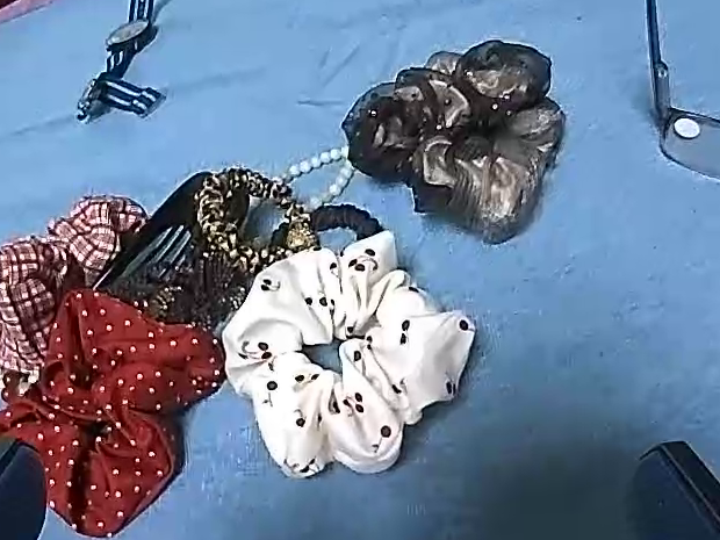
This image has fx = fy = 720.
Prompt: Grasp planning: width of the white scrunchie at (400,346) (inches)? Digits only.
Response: 3

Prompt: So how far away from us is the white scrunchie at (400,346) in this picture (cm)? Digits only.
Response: 23

